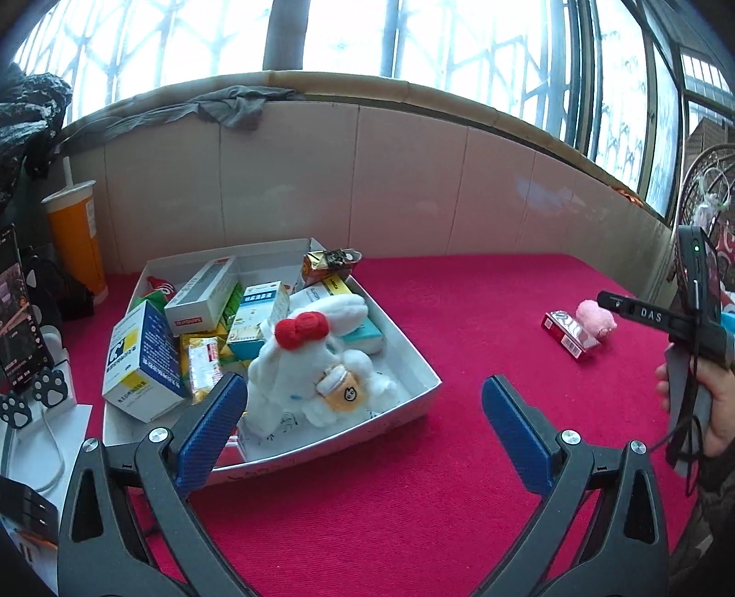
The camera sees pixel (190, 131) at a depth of 281 mm.
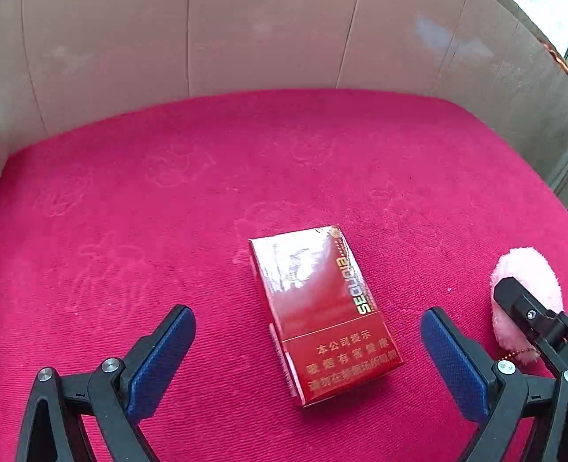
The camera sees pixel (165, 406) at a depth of 104 mm.
